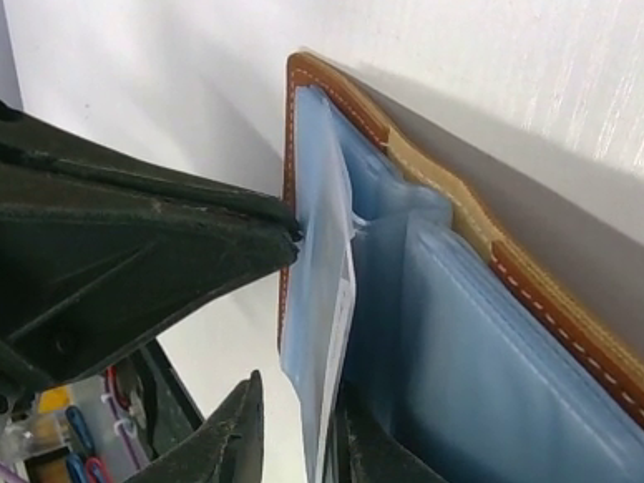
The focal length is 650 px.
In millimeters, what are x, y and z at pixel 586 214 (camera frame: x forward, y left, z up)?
(109, -44, 4)

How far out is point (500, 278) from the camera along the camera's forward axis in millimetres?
98

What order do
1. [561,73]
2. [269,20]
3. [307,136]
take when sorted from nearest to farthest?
[561,73] < [307,136] < [269,20]

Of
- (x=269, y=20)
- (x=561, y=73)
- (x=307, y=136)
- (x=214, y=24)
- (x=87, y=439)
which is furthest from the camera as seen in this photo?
(x=87, y=439)

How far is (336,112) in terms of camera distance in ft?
0.51

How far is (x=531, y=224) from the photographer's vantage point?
11.9 cm

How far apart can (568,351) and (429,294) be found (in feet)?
0.08

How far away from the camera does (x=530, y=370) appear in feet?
0.27

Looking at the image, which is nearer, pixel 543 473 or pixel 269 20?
pixel 543 473

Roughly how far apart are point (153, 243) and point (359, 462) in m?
0.09

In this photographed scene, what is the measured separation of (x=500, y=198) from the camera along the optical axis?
0.409ft

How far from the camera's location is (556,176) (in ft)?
0.37

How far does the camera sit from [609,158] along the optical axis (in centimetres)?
10.3

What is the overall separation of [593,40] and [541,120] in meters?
0.01

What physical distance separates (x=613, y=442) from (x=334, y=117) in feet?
0.33

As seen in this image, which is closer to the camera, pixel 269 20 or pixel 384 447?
pixel 384 447

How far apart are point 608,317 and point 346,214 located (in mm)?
49

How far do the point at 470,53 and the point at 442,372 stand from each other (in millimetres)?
60

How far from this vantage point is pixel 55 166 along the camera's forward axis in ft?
0.53

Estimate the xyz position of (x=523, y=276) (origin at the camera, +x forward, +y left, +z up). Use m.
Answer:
(0.094, -0.029, -0.005)

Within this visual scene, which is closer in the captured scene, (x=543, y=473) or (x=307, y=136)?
(x=543, y=473)

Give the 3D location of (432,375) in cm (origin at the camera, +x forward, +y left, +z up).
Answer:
(10.4, -1.8, -2.2)

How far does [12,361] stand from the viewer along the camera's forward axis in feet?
0.56
